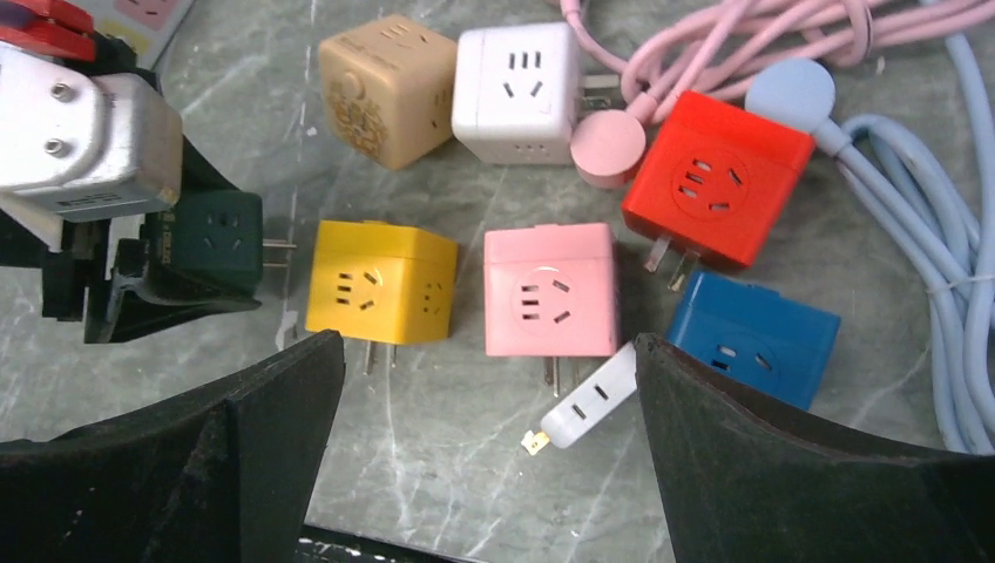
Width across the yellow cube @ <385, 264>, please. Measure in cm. My estimate is 7.6cm.
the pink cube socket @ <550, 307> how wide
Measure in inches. I'd say 2.3in.
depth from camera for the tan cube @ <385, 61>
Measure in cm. Around 24.5cm.
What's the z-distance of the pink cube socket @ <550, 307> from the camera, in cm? I'd estimate 22.7cm.
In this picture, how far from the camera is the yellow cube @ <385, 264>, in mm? Somewhere near 252mm.
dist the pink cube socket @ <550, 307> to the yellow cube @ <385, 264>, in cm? ~8.6cm
